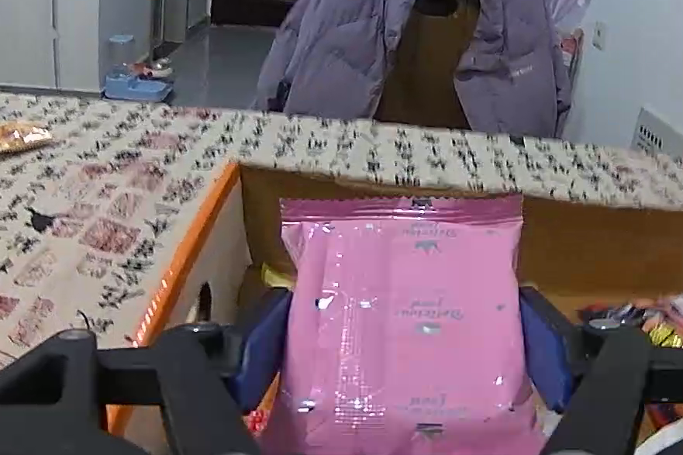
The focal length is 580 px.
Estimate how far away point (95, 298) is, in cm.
28.6
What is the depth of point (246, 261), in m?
0.328
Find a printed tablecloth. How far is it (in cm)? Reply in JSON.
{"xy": [46, 231], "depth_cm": 33.3}
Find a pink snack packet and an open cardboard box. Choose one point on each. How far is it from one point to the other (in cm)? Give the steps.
Pink snack packet: at (404, 330), depth ≈ 12.9 cm
Open cardboard box: at (628, 234), depth ≈ 34.4 cm
Gap in the image plane ≈ 14.0 cm
Depth gap = 34.4 - 12.9 = 21.5 cm
Straight-line distance = sqrt(gap in the image plane^2 + depth gap^2) = sqrt(14.0^2 + 21.5^2) = 25.7 cm
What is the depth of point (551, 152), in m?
0.612
